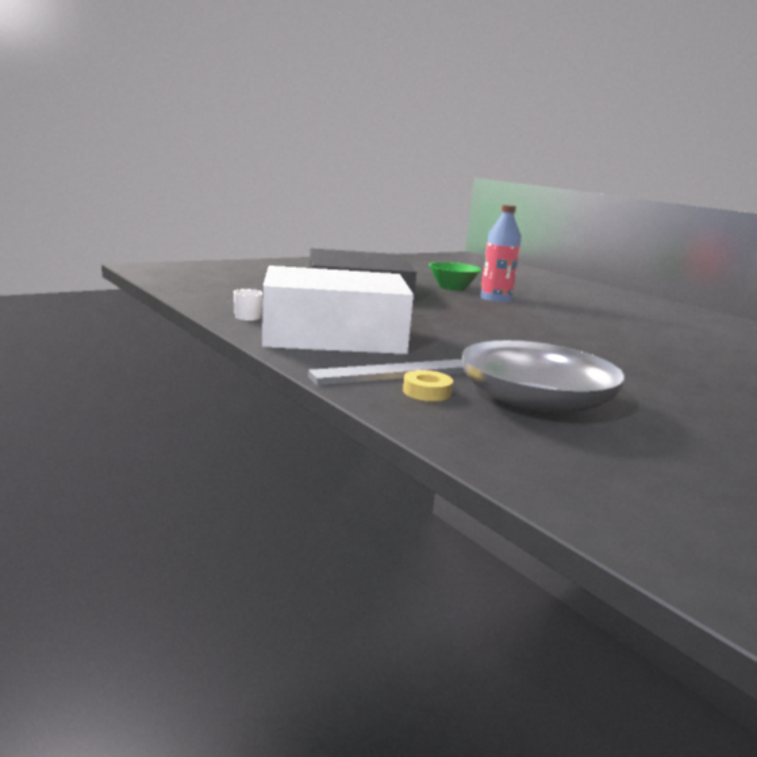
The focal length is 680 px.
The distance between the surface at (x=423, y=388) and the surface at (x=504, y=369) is 15.5 cm.
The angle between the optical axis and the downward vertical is 71 degrees.
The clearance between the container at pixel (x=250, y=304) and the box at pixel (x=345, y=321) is 1.5 cm.
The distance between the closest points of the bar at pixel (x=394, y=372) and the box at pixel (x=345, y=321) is 6.5 cm.
